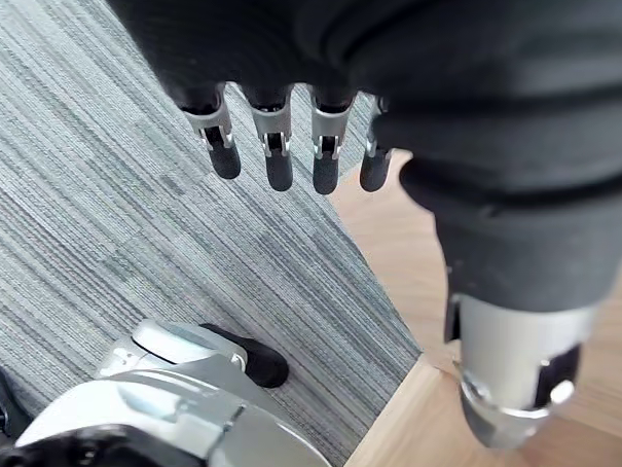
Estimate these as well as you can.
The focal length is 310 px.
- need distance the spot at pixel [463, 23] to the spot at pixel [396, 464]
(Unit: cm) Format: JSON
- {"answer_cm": 72.2}
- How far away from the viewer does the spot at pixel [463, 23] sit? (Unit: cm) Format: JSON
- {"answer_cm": 3.8}
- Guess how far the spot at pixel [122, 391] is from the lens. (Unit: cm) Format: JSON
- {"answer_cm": 14.5}
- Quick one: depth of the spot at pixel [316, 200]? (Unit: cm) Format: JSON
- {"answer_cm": 66.6}
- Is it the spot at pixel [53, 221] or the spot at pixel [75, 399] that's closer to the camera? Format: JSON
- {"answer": "spot at pixel [75, 399]"}
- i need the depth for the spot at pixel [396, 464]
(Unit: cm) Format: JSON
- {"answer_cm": 57.4}
